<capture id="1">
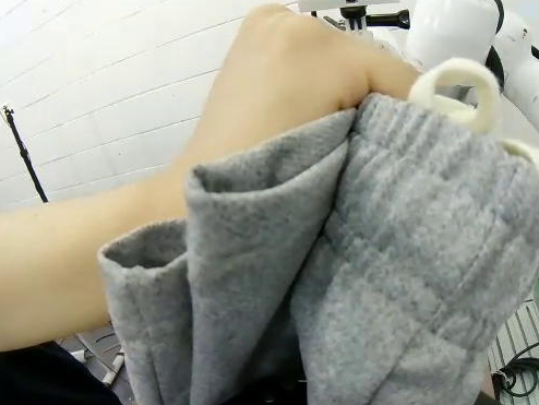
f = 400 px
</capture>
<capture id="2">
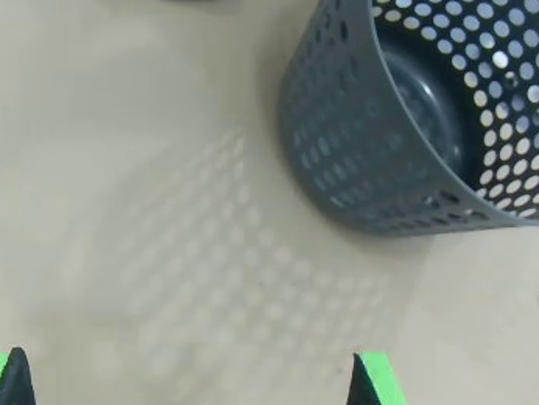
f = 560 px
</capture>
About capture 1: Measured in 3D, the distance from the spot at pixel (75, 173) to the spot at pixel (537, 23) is 8.3ft.
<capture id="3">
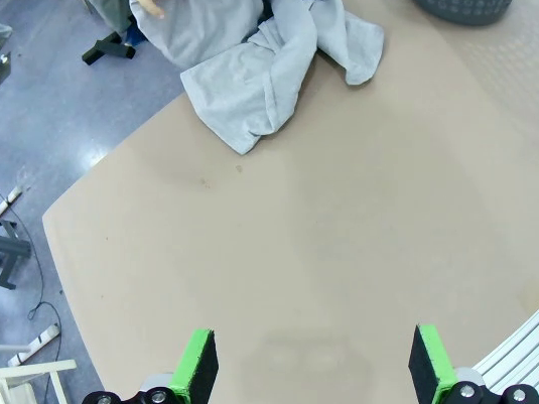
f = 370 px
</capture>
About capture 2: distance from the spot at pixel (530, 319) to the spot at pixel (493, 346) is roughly 0.2ft
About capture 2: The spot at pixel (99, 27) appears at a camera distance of 1.5ft.
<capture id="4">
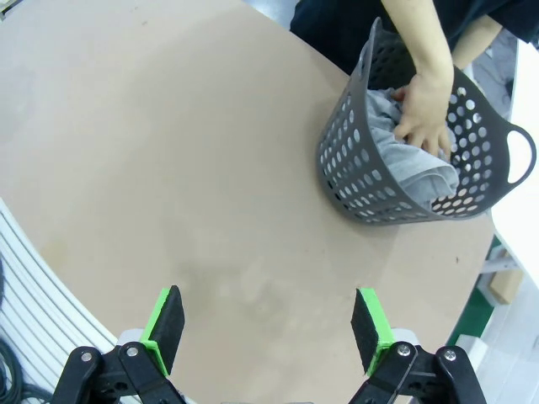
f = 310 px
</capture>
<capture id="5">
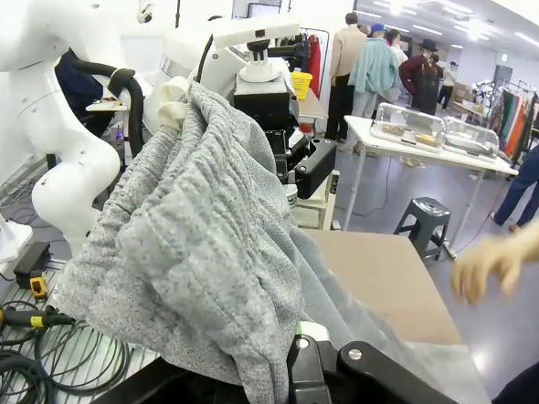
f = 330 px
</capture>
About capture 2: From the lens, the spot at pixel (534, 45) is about 1.4ft away.
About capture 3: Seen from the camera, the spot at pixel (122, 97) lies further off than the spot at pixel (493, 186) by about 4.7ft.
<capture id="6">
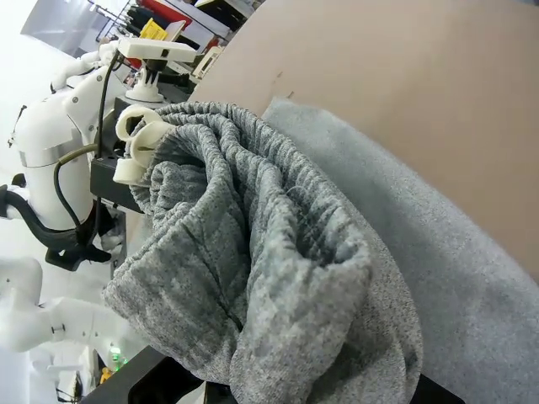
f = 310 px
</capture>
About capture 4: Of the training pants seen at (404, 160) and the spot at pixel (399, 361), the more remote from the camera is the training pants seen at (404, 160).
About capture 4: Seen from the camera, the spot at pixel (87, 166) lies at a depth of 1.3ft.
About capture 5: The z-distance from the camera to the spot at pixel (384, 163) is 12.8ft.
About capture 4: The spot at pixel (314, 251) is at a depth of 1.4ft.
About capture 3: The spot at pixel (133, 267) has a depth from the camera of 1.7ft.
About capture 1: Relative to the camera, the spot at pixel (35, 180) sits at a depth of 5.4ft.
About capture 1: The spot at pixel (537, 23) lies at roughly 4.4ft from the camera.
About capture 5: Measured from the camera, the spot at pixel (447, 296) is 6.4ft away.
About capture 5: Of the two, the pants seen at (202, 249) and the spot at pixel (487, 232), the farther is the spot at pixel (487, 232).
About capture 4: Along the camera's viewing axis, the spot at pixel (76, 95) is 1.4ft out.
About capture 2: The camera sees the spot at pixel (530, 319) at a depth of 1.7ft.
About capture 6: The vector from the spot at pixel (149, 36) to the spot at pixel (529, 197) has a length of 8.3ft.
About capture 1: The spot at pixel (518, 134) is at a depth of 5.1ft.
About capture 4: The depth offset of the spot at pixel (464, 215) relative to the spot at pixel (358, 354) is -0.4ft.
